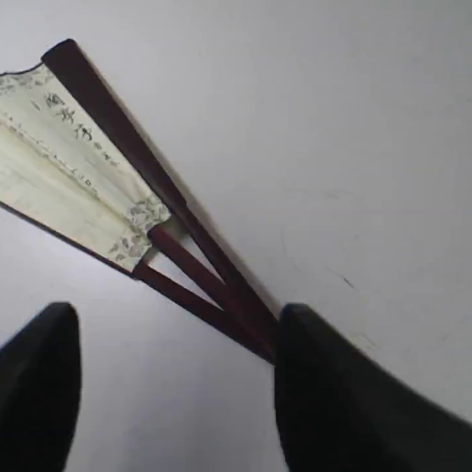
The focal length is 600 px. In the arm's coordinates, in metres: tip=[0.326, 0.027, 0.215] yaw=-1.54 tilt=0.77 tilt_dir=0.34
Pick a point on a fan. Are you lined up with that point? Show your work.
Fan: pixel (59, 170)
Spot straight below the gripper: (291, 411)
Offset right in the image ~ -0.157 m
Offset up in the image ~ 0.165 m
Image right, in the arm's axes = (cos(yaw), sin(yaw)) = (cos(-1.54), sin(-1.54)) = (0.031, -1.000)
Image up, in the arm's axes = (-sin(yaw), cos(yaw)) = (1.000, 0.031)
Move = offset right * image right + offset up * image up = -0.157 * (0.031, -1.000) + 0.165 * (1.000, 0.031) = (0.160, 0.162) m
Target = tip + move = (0.326, 0.027) + (0.160, 0.162) = (0.486, 0.189) m
Length of the move = sqrt(0.160**2 + 0.162**2) = 0.228 m
Lined up (within 0.02 m)? 0.228 >= 0.02, so no
